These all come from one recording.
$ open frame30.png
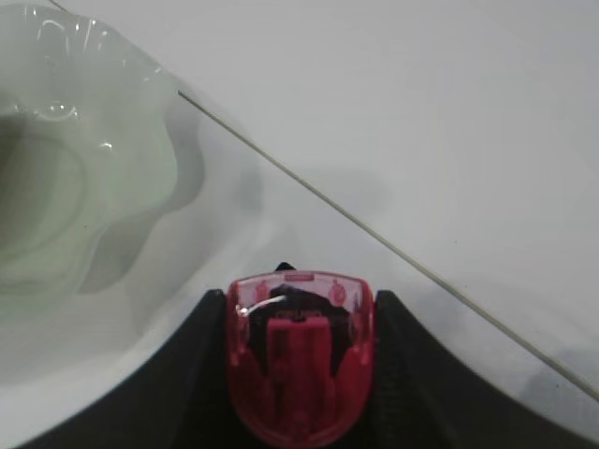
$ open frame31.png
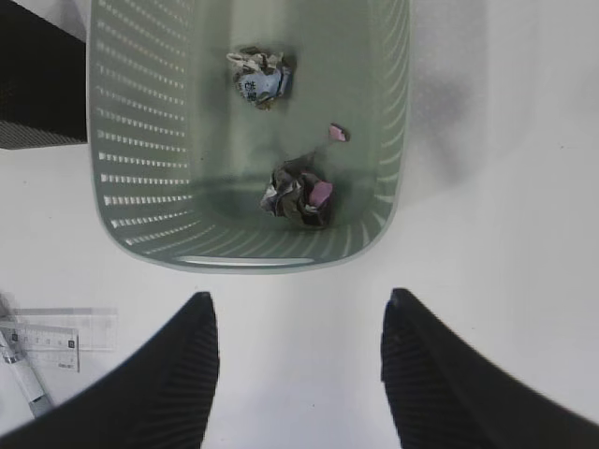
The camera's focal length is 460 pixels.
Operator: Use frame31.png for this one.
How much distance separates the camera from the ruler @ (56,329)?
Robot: Around 318 millimeters
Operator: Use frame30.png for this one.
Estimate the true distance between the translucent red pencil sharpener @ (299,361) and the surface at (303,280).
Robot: Around 20 millimeters
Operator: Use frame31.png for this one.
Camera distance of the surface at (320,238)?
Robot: Around 273 millimeters
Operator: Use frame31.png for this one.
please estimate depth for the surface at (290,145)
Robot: Around 301 millimeters
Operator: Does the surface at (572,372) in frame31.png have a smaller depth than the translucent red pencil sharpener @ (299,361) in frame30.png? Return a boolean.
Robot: False
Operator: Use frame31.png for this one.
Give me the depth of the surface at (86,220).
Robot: Around 331 millimeters
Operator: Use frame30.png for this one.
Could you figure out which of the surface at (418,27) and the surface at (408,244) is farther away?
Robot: The surface at (418,27)
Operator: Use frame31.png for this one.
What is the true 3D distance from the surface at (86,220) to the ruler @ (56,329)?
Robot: Around 77 millimeters
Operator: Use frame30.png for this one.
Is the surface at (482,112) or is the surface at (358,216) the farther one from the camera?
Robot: The surface at (482,112)
